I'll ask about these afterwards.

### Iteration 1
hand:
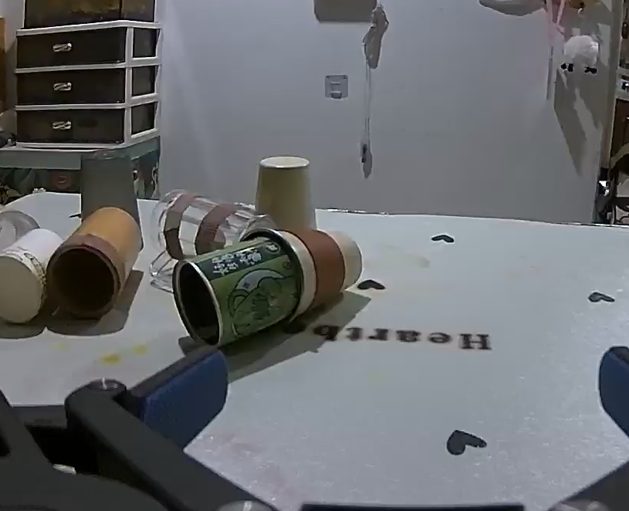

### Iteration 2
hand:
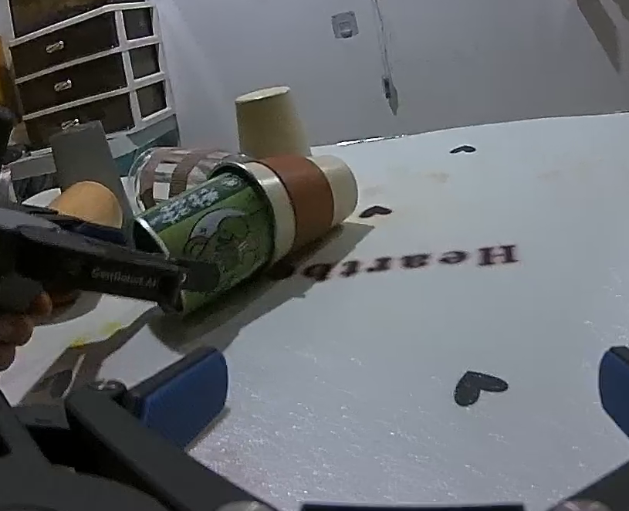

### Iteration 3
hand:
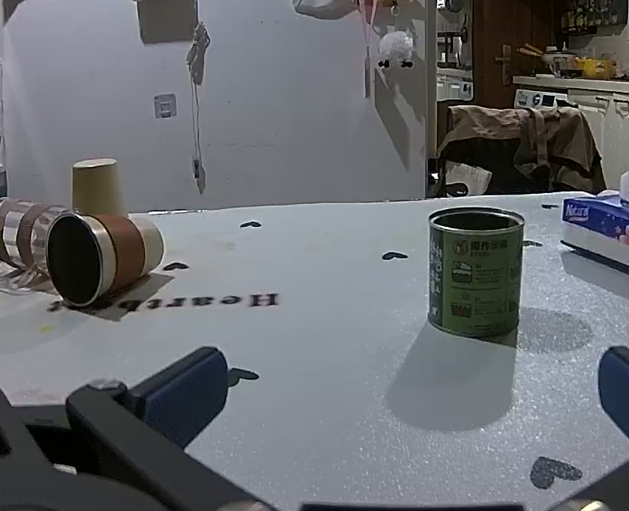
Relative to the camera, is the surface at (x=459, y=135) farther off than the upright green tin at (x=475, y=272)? Yep.
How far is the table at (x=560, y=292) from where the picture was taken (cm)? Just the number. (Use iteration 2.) 31.2
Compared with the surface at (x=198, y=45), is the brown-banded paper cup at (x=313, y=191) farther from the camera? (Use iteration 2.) Nope.
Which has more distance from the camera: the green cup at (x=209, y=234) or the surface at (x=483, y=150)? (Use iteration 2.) surface at (x=483, y=150)
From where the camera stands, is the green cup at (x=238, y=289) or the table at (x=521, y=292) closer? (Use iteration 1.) green cup
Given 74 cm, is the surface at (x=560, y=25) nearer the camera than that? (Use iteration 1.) Nope.
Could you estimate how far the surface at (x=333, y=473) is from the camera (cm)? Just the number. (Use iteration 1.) 32.7
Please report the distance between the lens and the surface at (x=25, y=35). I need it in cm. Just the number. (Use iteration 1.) 123.7
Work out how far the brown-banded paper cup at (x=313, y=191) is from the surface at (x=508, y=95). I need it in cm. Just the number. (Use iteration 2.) 96.6
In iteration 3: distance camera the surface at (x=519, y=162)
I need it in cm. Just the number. 143.3
